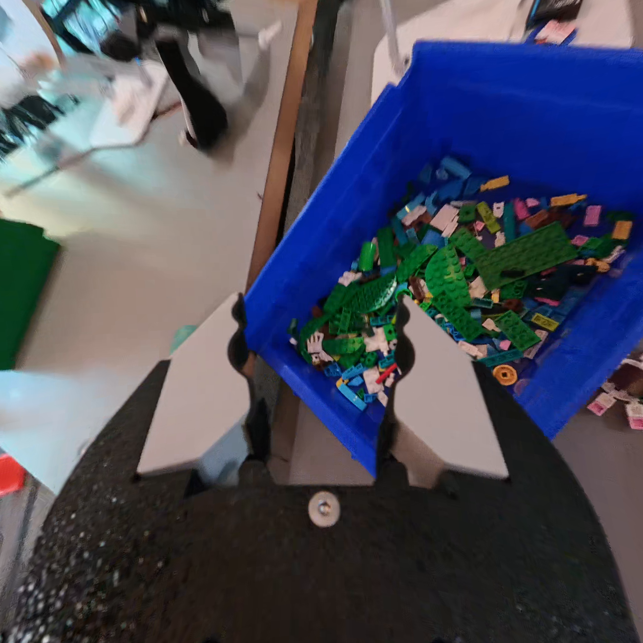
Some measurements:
(1) Point (306,138) closer than point (545,99)? Yes or no?
Solution: no
(2) what is distance of point (639,274) to the camera
No need to be exact.
Solution: 15 cm
(3) Looking at this photo, is point (587,290) farther from the camera than point (96,278)? Yes or no?
Solution: no
(4) Please determine whether point (522,445) is closer to the camera than point (229,236). Yes or no?
Solution: yes
(5) How far is point (587,290) located from point (639,274)? No need to be exact.
Solution: 6 cm
(6) What's the as-the-crow-flies distance from point (229,236) to point (96,278)? No need to be exact.
Solution: 29 cm
